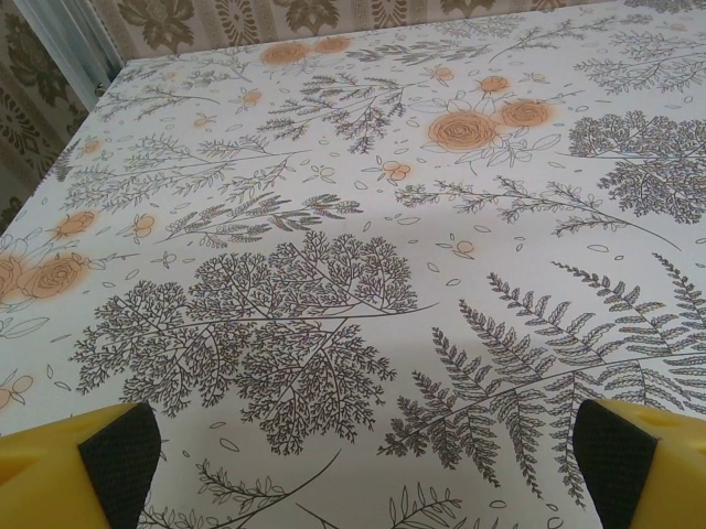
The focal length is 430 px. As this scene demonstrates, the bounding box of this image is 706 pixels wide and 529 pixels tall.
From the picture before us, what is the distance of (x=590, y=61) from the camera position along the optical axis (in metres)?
0.291

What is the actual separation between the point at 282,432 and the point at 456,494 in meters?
0.064

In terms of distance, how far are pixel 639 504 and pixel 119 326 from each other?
0.666 feet

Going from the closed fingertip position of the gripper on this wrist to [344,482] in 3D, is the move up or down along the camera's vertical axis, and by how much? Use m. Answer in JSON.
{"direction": "down", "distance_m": 0.040}

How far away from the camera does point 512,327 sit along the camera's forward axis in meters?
0.174

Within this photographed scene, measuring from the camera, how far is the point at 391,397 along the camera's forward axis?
0.163 m

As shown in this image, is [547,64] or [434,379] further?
[547,64]

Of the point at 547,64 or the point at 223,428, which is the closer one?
the point at 223,428

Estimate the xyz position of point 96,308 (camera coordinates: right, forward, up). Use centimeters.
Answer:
(-12.7, 20.8, -2.1)

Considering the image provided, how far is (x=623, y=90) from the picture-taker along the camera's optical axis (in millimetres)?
266

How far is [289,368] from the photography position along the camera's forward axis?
17.5 cm

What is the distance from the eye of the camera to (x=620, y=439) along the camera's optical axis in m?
0.078

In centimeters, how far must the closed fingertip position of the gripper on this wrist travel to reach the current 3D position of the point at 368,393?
7.2

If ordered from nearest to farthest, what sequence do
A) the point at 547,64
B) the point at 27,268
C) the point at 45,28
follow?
the point at 27,268 → the point at 547,64 → the point at 45,28

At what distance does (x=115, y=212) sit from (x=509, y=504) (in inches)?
9.79

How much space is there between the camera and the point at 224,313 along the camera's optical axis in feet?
0.644

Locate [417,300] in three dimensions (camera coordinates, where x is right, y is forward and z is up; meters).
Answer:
(0.026, 0.188, -0.015)

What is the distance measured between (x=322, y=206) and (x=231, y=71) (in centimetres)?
18.9

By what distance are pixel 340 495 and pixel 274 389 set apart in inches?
1.87

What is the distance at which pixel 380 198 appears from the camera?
0.231 m

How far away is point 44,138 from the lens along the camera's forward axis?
1.205 feet

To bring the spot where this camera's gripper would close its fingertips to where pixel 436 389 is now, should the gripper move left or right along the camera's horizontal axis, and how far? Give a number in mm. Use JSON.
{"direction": "right", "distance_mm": 28}

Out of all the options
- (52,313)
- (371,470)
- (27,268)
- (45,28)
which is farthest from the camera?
(45,28)

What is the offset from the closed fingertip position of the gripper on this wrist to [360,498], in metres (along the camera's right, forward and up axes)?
(-0.001, 0.048, -0.043)

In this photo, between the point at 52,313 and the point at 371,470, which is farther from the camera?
the point at 52,313

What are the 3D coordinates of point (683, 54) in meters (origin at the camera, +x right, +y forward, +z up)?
(0.216, 0.282, 0.140)

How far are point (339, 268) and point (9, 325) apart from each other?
16.4cm
